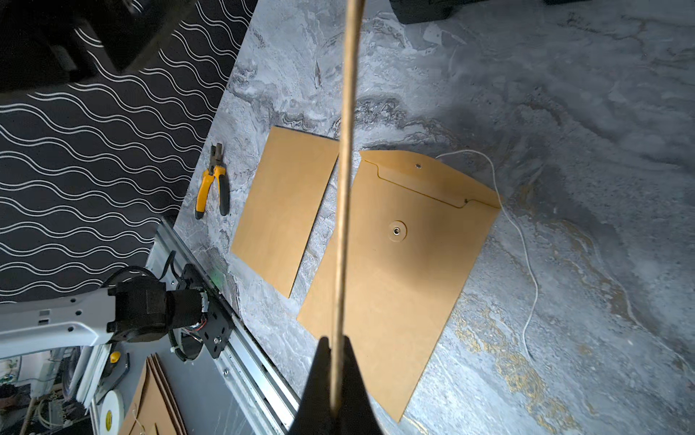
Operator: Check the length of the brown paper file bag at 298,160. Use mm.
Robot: Around 237mm, longest side.
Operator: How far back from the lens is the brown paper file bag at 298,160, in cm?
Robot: Maybe 40.7cm.
